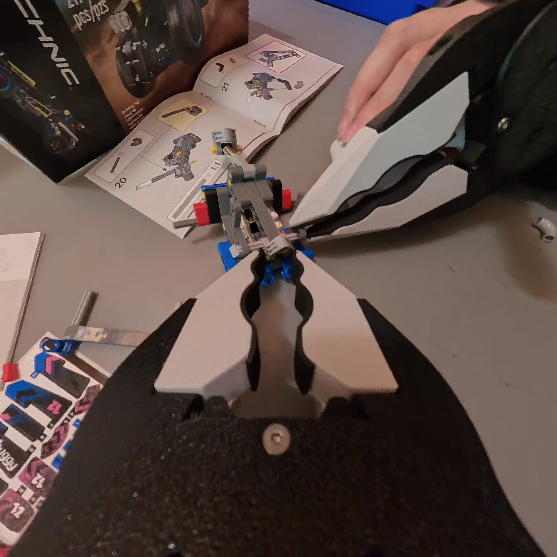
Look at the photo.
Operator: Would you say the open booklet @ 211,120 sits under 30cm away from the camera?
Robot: Yes
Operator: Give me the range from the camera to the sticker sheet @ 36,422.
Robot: Approximately 12.9cm
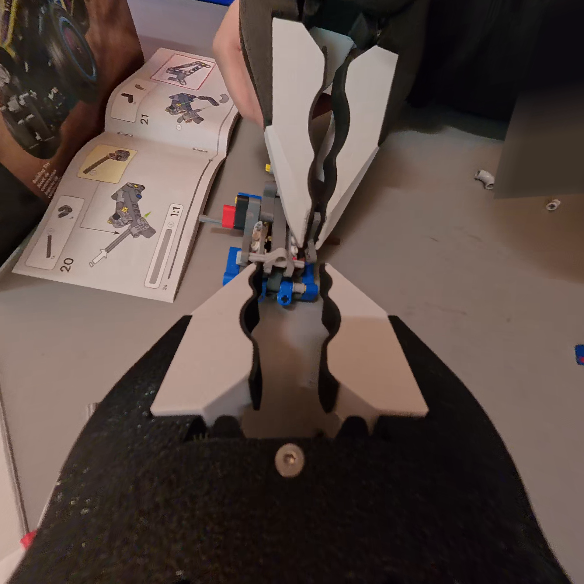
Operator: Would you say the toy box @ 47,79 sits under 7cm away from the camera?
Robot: No
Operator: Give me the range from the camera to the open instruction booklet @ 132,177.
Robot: Approximately 18.4cm
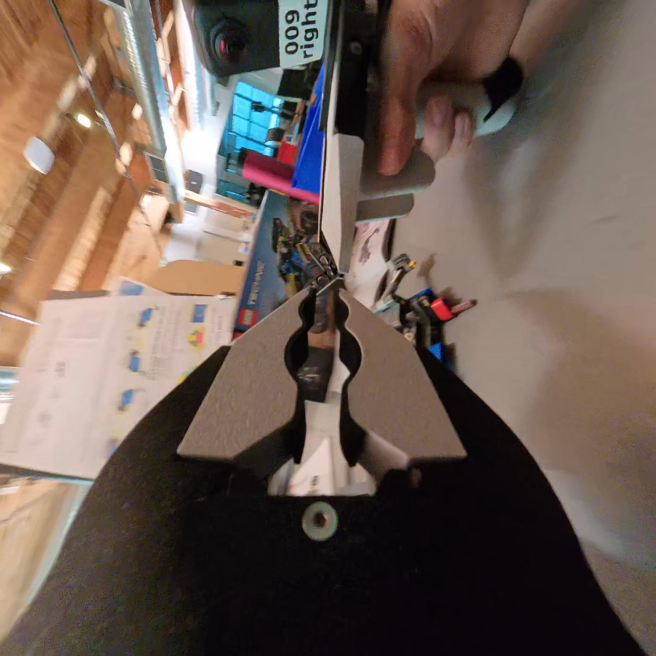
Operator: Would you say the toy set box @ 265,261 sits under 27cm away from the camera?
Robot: No
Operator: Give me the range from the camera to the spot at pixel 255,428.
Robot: Approximately 7.0cm
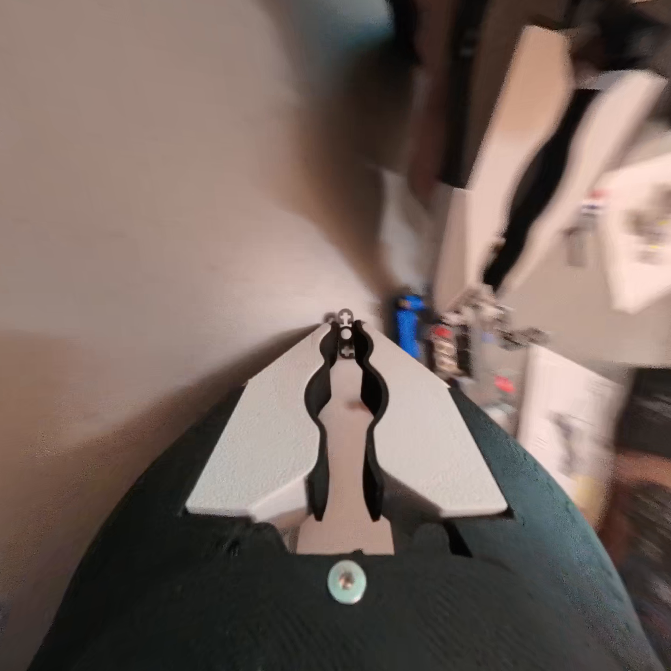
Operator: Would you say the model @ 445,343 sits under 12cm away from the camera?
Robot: No
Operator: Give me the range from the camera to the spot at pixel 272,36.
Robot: Approximately 15.5cm
